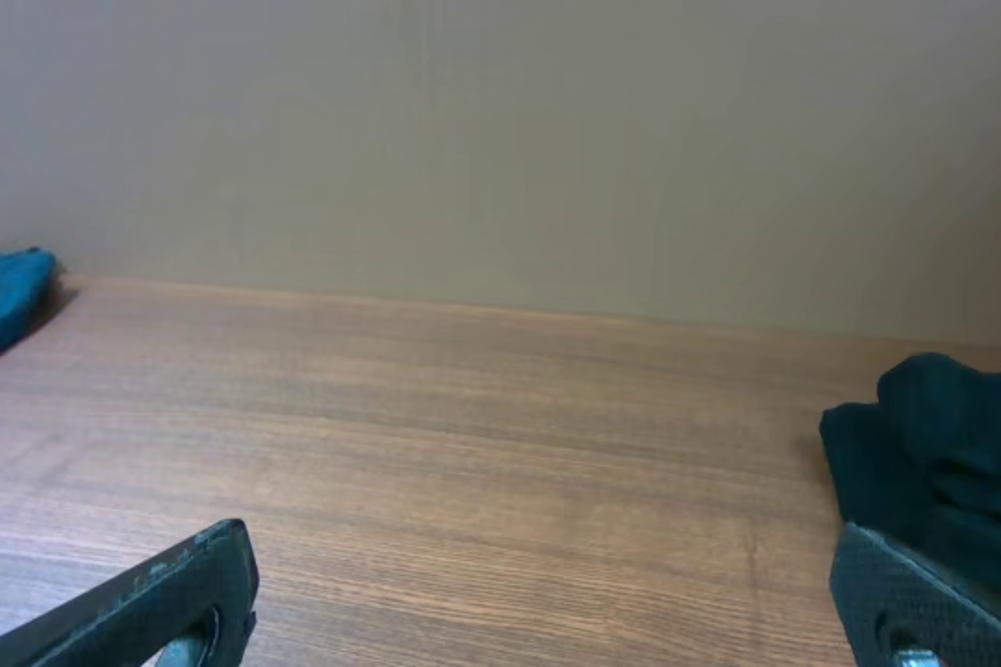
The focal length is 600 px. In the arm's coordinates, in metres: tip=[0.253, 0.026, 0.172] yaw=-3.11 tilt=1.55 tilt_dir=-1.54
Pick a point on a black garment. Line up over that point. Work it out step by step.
Black garment: pixel (994, 465)
Going straight down, the gripper lands: below the image
Error right in the image ≈ 0.230 m
Error up in the image ≈ 0.179 m
Image right, in the arm's axes = (cos(yaw), sin(yaw)) = (cos(-3.11), sin(-3.11)) = (-1.000, -0.032)
Image up, in the arm's axes = (-sin(yaw), cos(yaw)) = (0.032, -1.000)
Move = error right * image right + error up * image up = 0.230 * (-1.000, -0.032) + 0.179 * (0.032, -1.000) = (-0.224, -0.186) m
Target = tip + move = (0.253, 0.026) + (-0.224, -0.186) = (0.029, -0.160) m
Distance to move = sqrt((-0.224)^2 + (-0.186)^2) = 0.291 m
Lined up before the move (within 0.02 m)? 0.291 >= 0.02, so no
